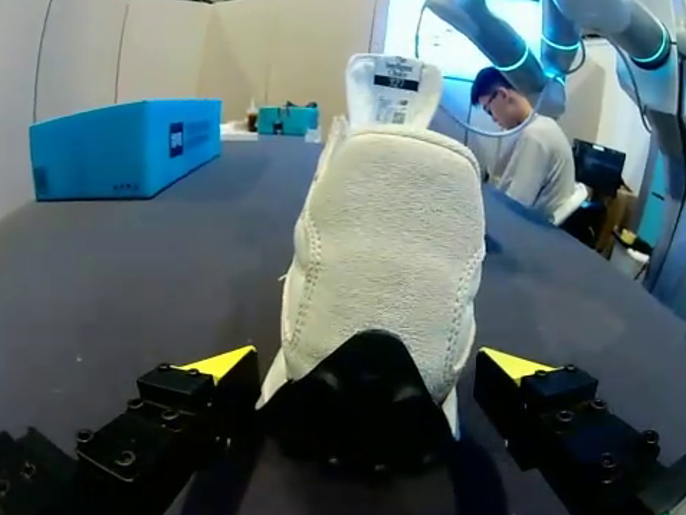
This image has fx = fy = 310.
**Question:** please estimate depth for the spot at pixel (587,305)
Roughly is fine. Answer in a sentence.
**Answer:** From the lens, the spot at pixel (587,305) is about 8 inches away.

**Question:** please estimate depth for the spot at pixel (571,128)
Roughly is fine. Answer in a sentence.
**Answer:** From the lens, the spot at pixel (571,128) is about 76 inches away.

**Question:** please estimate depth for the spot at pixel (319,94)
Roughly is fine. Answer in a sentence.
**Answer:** From the lens, the spot at pixel (319,94) is about 83 inches away.

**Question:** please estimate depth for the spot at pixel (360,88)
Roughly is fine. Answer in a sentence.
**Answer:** From the lens, the spot at pixel (360,88) is about 8 inches away.

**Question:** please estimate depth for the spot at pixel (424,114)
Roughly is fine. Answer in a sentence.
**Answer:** From the lens, the spot at pixel (424,114) is about 8 inches away.

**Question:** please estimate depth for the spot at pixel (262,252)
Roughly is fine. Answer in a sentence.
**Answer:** From the lens, the spot at pixel (262,252) is about 11 inches away.

